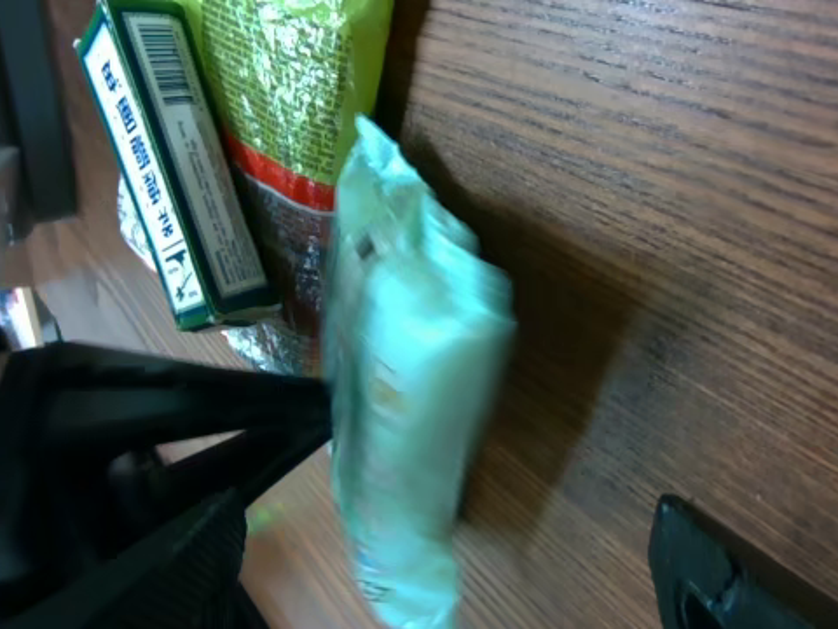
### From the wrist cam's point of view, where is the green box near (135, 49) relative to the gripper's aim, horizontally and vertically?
Just 8.8 cm left and 7.3 cm up.

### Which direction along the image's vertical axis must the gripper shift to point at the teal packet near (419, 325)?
Move up in the image.

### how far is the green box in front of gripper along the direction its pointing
The green box is 10.1 cm ahead.

